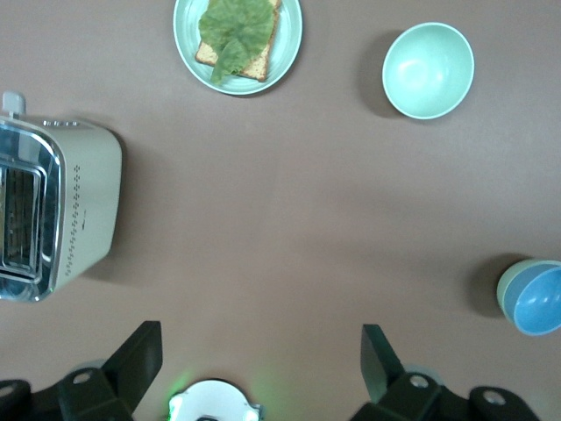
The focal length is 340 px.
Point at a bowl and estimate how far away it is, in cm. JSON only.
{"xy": [429, 63], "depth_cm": 53.6}
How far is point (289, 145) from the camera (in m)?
0.588
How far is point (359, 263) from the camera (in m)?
0.639
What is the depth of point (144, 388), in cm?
13.5
